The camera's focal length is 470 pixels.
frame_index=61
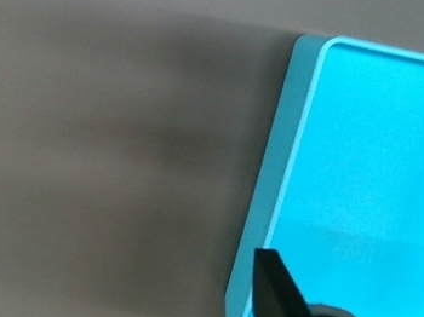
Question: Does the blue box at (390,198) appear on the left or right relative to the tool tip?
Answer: Right

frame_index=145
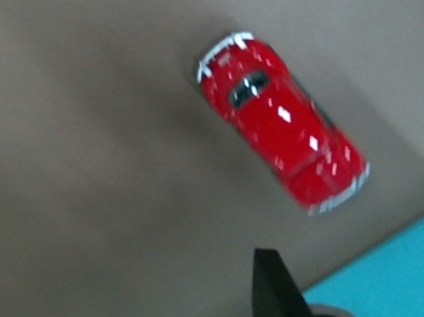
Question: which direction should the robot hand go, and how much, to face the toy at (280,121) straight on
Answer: Right by 3.0 in; up by 1.4 in

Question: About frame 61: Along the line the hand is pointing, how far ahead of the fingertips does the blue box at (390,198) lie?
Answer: About 11.5 in

